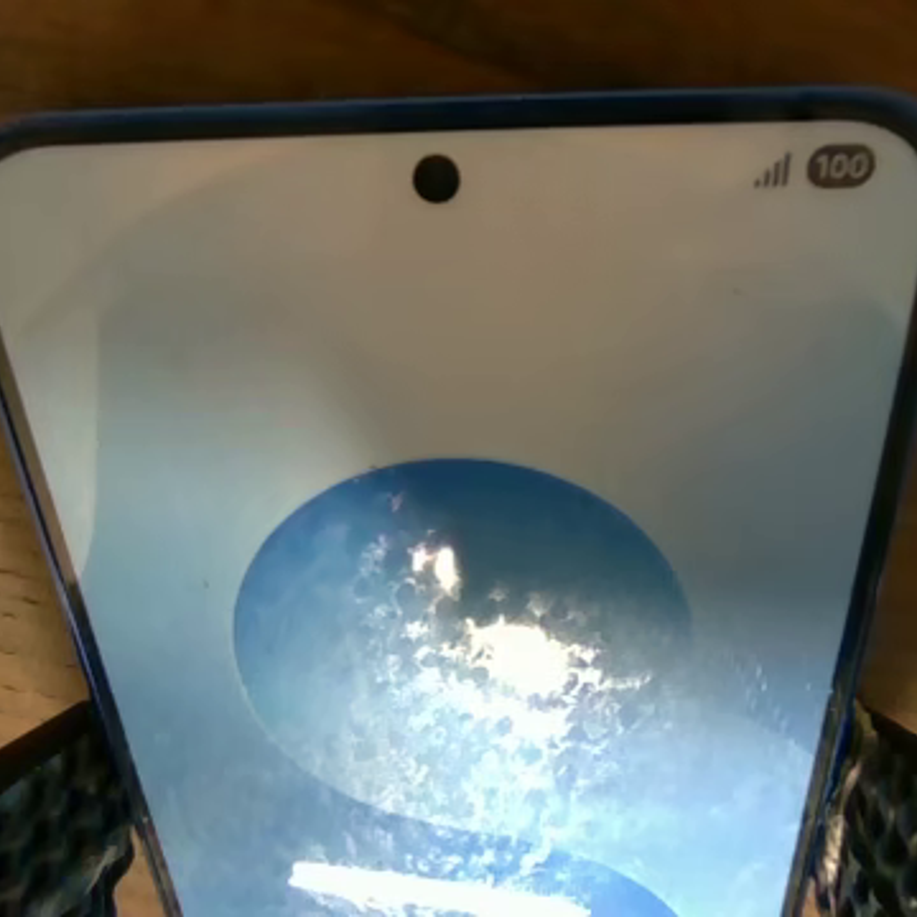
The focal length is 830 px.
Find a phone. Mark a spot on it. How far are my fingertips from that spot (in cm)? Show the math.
Where the fingertips would meet: pixel (467, 752), depth ≈ 9.5 cm
Phone: pixel (459, 360), depth ≈ 6.6 cm
Forward = object depth - fingertip depth = 6.6 - 9.5 = -2.9 cm
Right of the fingertips ≈ 0.0 cm
Down from the fingertips ≈ -4.2 cm
Distance = √(forward² + right² + down²) = √((-2.9)² + 0.0² + (-4.2)²) = 5.1 cm
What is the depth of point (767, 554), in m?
0.073
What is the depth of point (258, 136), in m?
0.060
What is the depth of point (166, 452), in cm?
7.1
